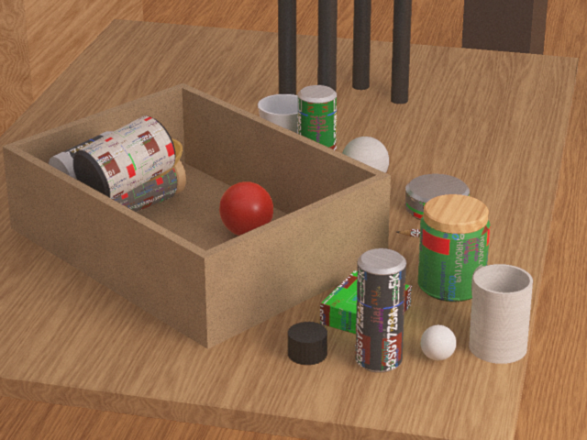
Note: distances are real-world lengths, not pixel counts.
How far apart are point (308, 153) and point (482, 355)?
386 mm

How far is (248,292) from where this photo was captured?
171.4 centimetres

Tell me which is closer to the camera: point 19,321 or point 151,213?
point 19,321

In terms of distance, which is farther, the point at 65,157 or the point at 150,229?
the point at 65,157

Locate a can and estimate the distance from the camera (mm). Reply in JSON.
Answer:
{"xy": [380, 310], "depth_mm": 1613}

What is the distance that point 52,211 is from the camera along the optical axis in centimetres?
185.8

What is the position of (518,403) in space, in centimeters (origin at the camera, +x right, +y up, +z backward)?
(24.5, -20.0, -161.3)

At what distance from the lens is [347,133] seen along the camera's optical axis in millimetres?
2215

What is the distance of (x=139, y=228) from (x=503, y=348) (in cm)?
44.0

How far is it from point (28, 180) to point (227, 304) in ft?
1.145

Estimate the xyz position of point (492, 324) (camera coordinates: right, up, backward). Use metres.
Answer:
(0.222, -0.117, -1.650)

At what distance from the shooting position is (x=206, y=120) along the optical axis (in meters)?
2.047

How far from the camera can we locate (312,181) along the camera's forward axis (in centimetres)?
192.0

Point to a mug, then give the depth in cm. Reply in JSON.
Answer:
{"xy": [500, 313], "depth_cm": 164.1}

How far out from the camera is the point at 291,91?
2.230 metres

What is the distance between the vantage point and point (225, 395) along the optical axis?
161.8cm

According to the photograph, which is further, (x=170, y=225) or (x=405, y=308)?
(x=170, y=225)

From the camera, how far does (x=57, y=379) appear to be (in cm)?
164.6

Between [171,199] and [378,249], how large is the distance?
473 millimetres
